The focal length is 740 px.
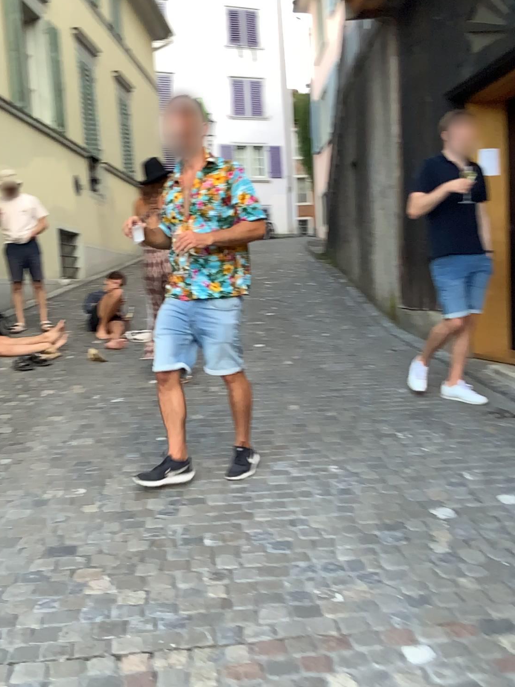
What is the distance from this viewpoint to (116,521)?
3160 millimetres

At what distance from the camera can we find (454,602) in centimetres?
246

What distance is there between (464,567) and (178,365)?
1571 millimetres

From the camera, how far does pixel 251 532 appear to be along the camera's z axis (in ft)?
10.0

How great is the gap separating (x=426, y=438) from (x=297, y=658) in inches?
87.2

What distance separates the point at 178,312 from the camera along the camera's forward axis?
3539mm

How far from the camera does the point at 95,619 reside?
7.87ft

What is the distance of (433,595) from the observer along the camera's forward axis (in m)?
2.51

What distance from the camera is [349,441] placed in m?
4.17

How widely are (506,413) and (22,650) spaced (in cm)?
335

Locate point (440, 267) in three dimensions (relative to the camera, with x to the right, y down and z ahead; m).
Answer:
(1.19, -0.50, 4.87)

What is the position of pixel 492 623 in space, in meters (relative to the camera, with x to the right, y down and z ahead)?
(0.75, 0.89, 2.34)

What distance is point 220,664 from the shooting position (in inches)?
84.9

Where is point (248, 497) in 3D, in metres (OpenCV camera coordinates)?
(-0.04, 0.72, 3.43)

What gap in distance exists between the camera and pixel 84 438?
14.1ft
